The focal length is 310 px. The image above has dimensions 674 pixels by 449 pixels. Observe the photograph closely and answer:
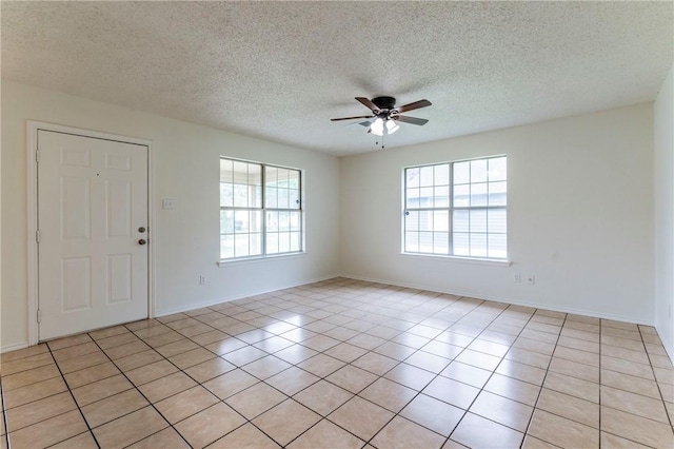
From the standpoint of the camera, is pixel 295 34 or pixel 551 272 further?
pixel 551 272

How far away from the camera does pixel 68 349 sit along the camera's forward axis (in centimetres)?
294

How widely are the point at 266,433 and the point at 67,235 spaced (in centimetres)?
299

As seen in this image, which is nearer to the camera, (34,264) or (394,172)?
(34,264)

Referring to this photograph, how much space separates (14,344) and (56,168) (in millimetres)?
1708

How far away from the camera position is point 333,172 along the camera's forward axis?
6340 millimetres

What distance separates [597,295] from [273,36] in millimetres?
4503

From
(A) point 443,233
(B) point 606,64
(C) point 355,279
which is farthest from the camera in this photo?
(C) point 355,279

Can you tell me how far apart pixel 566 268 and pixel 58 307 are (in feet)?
19.1

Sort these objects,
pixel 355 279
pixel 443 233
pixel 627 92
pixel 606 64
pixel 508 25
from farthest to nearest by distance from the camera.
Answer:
pixel 355 279
pixel 443 233
pixel 627 92
pixel 606 64
pixel 508 25

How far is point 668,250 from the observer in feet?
9.36

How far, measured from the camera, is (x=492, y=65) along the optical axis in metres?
2.66

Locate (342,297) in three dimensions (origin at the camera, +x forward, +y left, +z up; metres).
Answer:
(4.80, -0.09, -1.12)

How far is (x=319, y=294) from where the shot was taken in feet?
16.4

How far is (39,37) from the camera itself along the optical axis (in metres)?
2.24

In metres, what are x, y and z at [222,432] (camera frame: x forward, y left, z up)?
(1.81, 0.66, -1.20)

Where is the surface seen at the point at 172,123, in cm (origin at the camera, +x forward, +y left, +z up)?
(402, 211, 128)

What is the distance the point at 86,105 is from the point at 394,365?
4043 mm

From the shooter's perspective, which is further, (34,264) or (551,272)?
(551,272)

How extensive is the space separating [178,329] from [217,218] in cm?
162

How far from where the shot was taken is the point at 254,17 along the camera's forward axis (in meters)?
2.02

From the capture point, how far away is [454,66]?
105 inches

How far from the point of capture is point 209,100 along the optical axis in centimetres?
340
